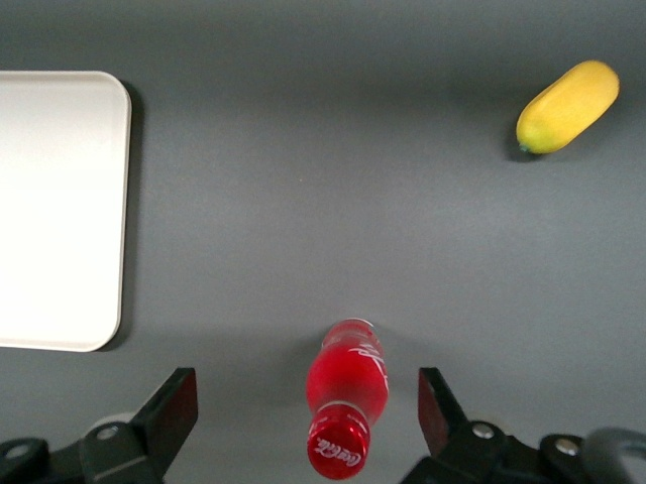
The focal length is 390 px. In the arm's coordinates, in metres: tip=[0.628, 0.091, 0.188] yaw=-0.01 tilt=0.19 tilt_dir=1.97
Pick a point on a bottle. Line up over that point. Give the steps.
Bottle: at (347, 394)
Going straight down, the gripper lands at: (335, 310)
Gap right in the picture ≈ 0.015 m
Gap up in the picture ≈ -0.024 m
Picture right, in the arm's axes = (cos(yaw), sin(yaw)) = (cos(-0.01), sin(-0.01)) = (1.000, -0.010)
Picture up, in the arm's axes = (-sin(yaw), cos(yaw)) = (0.010, 1.000)
Move = gap right × picture right + gap up × picture up = 0.015 × (1.000, -0.010) + (-0.024) × (0.010, 1.000) = (0.015, -0.024) m
Goal = tip + move = (0.628, 0.091) + (0.015, -0.024) = (0.643, 0.067) m
Distance to move = √(0.015² + (-0.024)²) = 0.028 m
Lined up before the move (within 0.02 m)? 0.028 ≥ 0.02, so no
